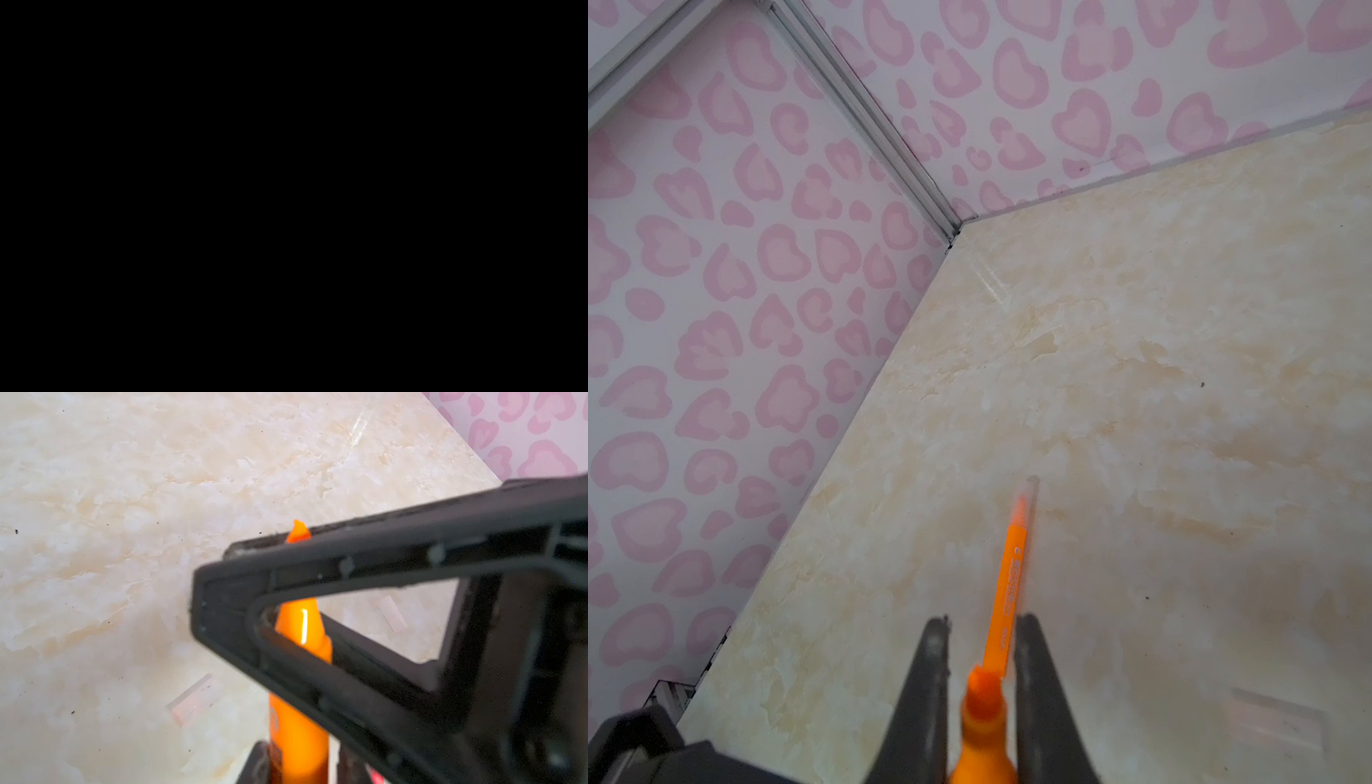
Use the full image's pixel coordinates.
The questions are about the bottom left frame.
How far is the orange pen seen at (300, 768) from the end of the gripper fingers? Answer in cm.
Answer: 1.0 centimeters.
